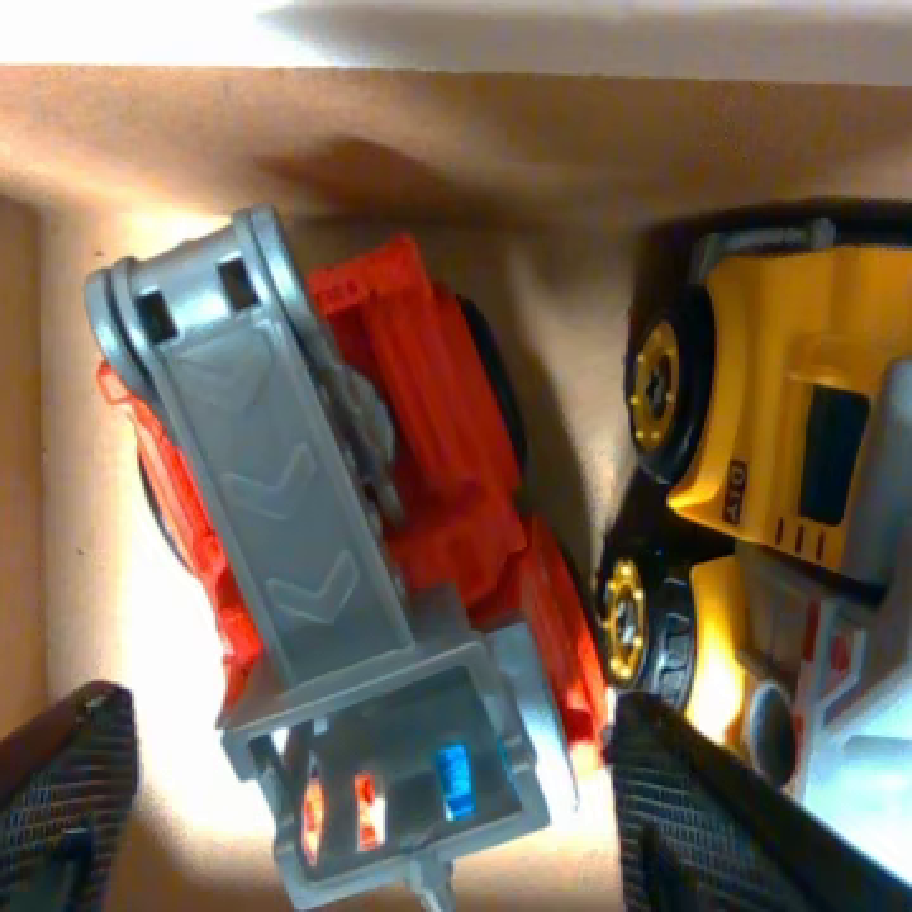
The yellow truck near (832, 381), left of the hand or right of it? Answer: From what I can see, right.
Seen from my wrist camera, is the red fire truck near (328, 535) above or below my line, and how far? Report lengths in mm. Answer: Just 22 mm up.
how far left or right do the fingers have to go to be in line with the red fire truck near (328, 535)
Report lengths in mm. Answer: My estimate is 5 mm left.
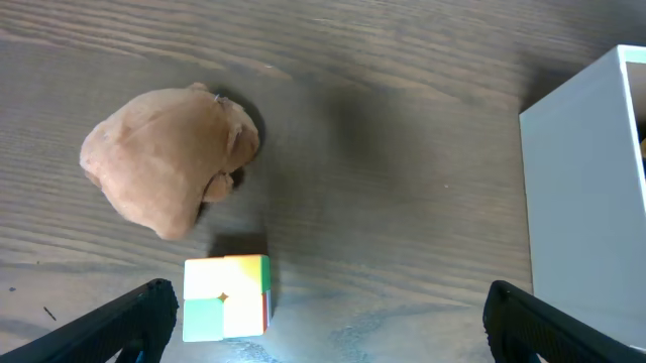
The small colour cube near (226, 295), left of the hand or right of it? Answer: From what I can see, left.
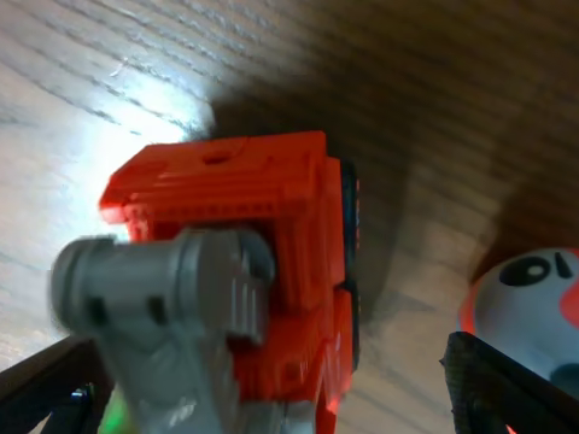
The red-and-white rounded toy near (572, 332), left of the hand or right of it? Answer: From what I can see, right.
